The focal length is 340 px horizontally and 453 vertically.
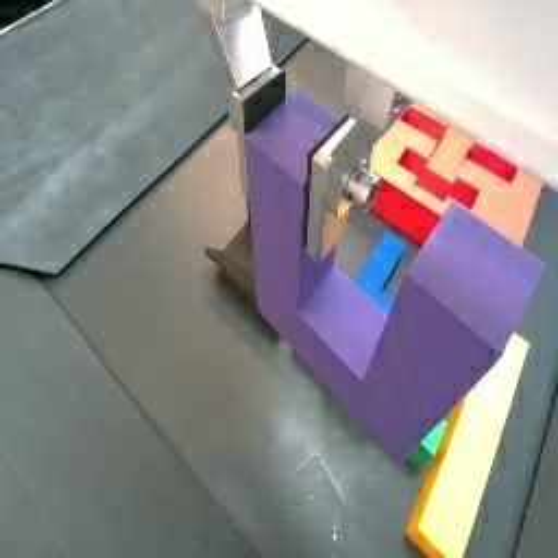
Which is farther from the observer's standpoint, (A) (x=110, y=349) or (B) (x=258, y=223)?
(A) (x=110, y=349)

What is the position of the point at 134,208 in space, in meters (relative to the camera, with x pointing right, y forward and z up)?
(-0.202, 0.494, 0.077)

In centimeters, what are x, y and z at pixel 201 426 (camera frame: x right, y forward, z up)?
(-7.7, 36.5, -11.9)

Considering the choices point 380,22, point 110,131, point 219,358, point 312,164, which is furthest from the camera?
point 110,131

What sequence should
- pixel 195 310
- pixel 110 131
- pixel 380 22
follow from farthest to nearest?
pixel 110 131 > pixel 195 310 > pixel 380 22

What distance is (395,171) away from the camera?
1.487ft

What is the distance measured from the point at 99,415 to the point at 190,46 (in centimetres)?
44.0

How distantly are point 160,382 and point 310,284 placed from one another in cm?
27.6

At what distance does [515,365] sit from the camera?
35.6 centimetres

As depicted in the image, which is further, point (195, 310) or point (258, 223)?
point (195, 310)

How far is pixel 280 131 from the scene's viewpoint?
129 mm

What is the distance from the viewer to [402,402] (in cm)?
13.9

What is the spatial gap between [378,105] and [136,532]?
0.293 metres

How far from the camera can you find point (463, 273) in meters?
0.100

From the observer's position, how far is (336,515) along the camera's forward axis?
330 millimetres

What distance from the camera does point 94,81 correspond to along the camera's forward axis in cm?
46.9

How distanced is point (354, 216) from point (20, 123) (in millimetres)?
446

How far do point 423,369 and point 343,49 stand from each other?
83mm

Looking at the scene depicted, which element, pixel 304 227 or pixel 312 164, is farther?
pixel 304 227

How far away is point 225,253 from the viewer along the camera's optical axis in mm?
450

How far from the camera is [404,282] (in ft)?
0.344

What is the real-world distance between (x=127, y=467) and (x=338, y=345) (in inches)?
9.54

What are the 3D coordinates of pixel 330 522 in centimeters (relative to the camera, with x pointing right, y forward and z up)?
(5.6, 32.8, -17.7)
